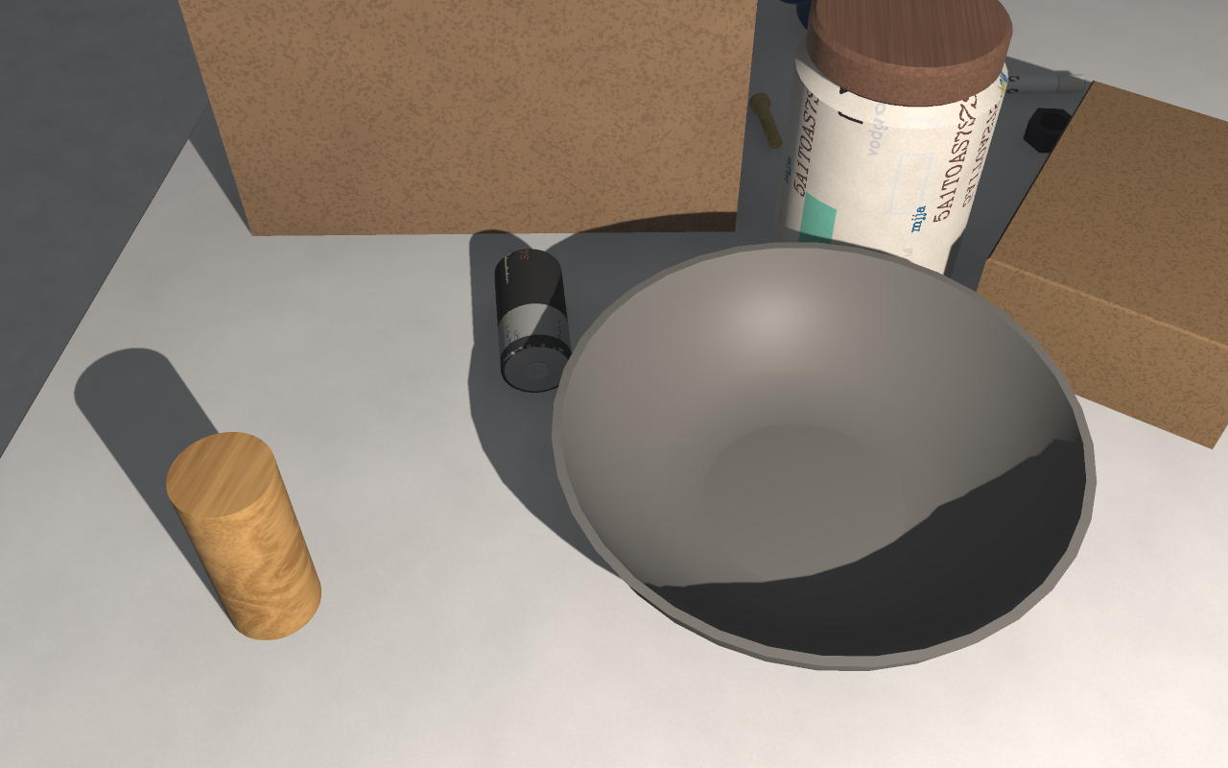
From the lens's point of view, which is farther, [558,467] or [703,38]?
[703,38]

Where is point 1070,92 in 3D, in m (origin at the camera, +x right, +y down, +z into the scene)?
(0.212, -0.136, 0.549)

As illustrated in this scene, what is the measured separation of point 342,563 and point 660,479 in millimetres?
108

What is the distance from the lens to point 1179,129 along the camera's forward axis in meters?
0.457

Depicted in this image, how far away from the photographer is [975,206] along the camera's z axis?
1.634ft

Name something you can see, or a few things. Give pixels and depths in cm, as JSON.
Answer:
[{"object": "nut", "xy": [1046, 129], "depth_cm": 51.6}, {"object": "cylinder", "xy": [246, 534], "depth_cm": 32.4}]

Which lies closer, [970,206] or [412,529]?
[412,529]

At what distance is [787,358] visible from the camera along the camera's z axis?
1.391ft

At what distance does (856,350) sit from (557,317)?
0.108m

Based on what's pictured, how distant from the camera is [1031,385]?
383 millimetres

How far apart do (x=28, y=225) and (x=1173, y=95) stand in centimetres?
178.1

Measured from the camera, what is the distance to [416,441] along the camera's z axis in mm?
417

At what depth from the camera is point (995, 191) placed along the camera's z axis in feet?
1.655

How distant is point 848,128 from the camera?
39.2cm

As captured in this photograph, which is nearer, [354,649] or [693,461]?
[354,649]

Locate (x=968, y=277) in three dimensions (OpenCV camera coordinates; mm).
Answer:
(141, -42, 470)

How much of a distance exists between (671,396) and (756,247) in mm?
61

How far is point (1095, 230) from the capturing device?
419 millimetres
